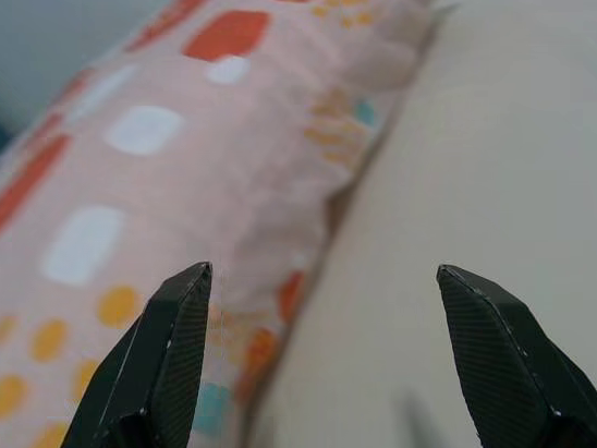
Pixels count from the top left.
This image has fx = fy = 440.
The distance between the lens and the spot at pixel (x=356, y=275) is 26.2 cm.
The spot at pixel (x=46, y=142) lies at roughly 25.8 cm from the camera.
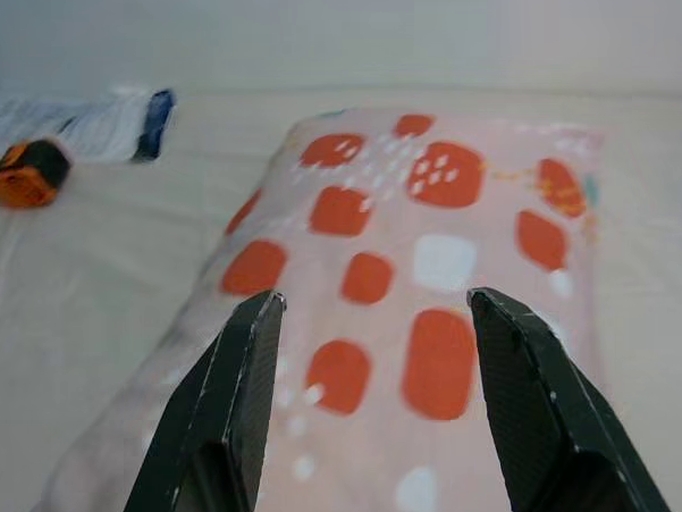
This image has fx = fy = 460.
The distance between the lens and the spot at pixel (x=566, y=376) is 7.7 cm.
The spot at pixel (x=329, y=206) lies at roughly 39.1 cm from the camera.
